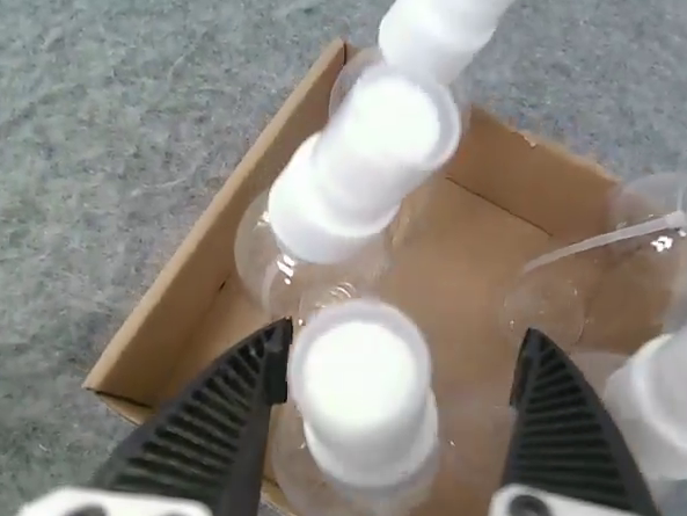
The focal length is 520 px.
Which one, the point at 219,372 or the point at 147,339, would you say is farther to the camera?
the point at 147,339

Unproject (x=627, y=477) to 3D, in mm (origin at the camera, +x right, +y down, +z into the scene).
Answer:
(43, 33, 80)

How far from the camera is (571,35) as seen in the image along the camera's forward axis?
0.39 meters

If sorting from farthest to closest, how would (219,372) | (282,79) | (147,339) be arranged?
(282,79) → (147,339) → (219,372)

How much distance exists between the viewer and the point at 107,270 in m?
0.26

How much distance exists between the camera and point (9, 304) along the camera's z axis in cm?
25.0

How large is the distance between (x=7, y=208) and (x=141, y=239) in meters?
0.07

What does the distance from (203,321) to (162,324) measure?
0.04 meters

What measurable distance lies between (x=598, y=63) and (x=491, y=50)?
3.14 inches

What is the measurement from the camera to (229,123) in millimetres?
312

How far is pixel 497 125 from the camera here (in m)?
0.26

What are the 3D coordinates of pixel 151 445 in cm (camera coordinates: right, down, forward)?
(-3.2, 3.1, 8.8)

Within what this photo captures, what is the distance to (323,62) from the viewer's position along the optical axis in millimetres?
256

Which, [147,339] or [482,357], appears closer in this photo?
[147,339]

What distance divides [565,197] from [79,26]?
0.31 meters

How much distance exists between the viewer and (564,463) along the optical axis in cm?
8.3

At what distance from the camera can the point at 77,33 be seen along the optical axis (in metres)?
0.33

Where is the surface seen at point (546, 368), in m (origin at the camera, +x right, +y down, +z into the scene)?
(0.043, 0.023, 0.111)

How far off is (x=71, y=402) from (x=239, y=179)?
12.4 centimetres

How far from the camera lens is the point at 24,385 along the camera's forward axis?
0.24 meters

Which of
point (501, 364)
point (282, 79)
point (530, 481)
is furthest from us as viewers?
point (282, 79)

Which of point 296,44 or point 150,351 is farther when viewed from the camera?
point 296,44

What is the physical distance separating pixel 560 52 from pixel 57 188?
34.4 centimetres
